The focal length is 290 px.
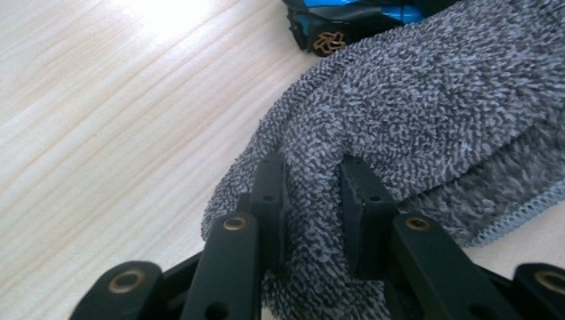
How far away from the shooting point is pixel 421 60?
0.276 ft

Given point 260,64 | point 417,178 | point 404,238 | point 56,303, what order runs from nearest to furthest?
1. point 404,238
2. point 417,178
3. point 56,303
4. point 260,64

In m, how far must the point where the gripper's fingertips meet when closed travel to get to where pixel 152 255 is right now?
0.077

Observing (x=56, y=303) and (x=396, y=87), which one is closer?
(x=396, y=87)

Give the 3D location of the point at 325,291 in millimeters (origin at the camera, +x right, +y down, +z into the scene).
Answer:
(11, 34, 76)

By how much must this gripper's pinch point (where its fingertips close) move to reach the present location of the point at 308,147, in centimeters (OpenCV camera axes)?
(-0.2, -1.1, -3.0)

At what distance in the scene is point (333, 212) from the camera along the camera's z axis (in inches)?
3.14

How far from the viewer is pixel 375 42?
100 millimetres

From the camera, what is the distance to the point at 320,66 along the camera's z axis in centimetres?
10.3

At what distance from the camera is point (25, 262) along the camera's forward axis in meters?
0.129

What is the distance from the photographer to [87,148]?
146 mm

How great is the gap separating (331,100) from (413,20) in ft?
0.282

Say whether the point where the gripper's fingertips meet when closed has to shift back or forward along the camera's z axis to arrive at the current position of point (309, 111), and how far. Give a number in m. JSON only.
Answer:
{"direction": "back", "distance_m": 0.024}

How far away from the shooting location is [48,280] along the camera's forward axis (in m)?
0.126

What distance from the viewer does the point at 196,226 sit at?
0.132 metres

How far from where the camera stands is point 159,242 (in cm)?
13.0

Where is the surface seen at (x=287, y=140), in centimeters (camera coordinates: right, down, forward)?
(0.1, -0.6, 9.4)

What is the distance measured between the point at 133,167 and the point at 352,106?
11.2 cm

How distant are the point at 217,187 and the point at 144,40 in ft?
0.385

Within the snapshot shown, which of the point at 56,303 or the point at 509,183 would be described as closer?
the point at 509,183

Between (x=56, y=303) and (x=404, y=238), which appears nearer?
(x=404, y=238)

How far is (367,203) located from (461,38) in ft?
0.195

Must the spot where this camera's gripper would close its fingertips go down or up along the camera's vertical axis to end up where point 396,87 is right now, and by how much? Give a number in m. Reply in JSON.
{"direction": "up", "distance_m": 0.028}

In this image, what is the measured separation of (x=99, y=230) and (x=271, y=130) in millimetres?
97

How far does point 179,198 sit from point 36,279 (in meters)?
0.070

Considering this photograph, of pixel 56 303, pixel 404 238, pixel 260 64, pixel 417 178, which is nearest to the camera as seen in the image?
pixel 404 238

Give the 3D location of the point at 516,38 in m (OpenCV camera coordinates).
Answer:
(0.065, -0.034, 0.080)
